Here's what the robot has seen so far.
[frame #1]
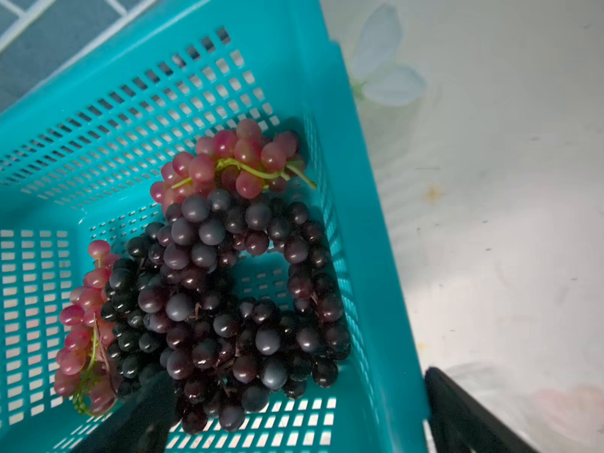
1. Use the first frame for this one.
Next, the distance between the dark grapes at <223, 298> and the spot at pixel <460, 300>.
The distance is about 17.2 cm.
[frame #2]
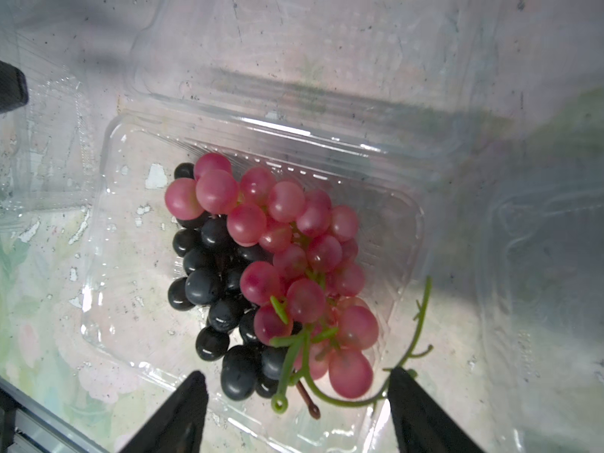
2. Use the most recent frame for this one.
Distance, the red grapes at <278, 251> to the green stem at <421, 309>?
Best guess: 9.4 cm.
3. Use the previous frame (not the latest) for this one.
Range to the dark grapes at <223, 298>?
19.4 cm from the camera.
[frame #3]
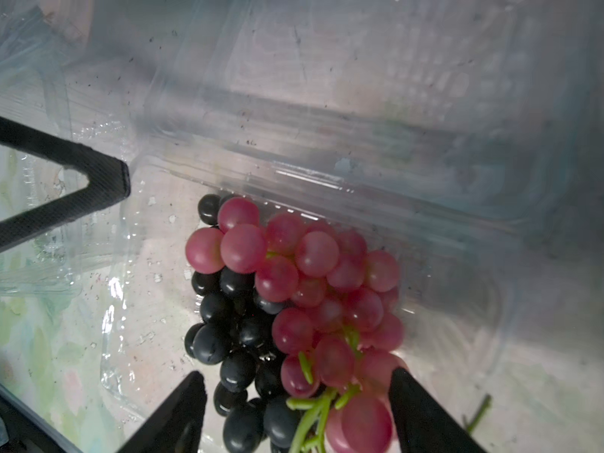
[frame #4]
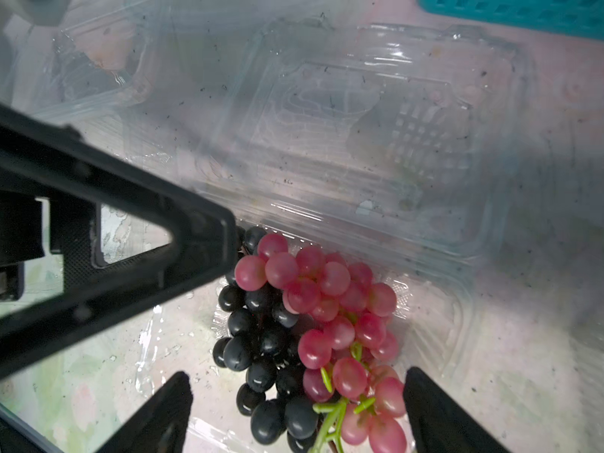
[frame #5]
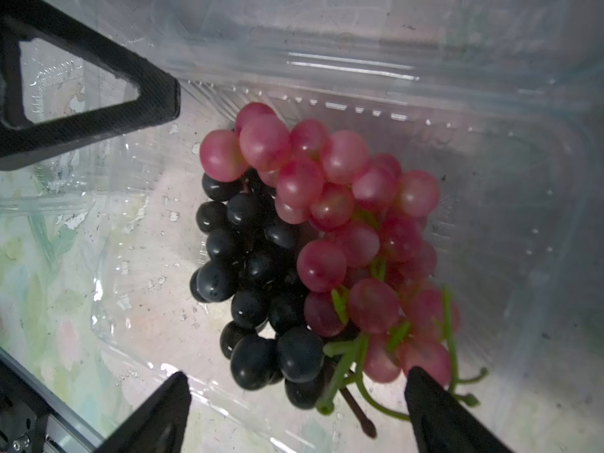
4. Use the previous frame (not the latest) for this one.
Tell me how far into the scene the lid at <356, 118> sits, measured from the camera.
About 18.8 cm from the camera.
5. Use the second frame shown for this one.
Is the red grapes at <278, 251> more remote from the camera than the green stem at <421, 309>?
no
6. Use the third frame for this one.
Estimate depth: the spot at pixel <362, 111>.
I'd say 14.3 cm.
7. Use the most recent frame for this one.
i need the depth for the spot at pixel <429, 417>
It's roughly 7.8 cm from the lens.
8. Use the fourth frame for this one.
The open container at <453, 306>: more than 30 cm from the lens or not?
no
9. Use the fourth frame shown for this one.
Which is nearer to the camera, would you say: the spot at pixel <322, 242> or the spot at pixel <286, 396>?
The spot at pixel <286, 396>, it seems.
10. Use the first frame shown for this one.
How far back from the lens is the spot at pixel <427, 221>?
The camera is 19.3 cm from the spot at pixel <427, 221>.
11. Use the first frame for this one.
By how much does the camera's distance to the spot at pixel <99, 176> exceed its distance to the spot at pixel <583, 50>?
Estimated 5.0 cm.
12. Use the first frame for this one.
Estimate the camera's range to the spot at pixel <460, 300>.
Close to 18.2 cm.
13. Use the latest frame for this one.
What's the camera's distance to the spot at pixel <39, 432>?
Depth: 22.4 cm.
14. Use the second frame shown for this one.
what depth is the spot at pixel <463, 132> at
It's roughly 14.5 cm from the lens.
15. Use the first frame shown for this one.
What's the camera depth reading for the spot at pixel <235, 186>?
It's 18.3 cm away.
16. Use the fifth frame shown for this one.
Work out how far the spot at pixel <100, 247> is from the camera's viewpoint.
19.8 cm or so.
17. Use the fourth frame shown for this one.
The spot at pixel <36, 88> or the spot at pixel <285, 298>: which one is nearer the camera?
The spot at pixel <285, 298> is nearer.
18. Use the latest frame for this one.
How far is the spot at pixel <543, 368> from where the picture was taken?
12.1 cm, roughly.
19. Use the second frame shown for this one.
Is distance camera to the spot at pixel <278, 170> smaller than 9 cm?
no
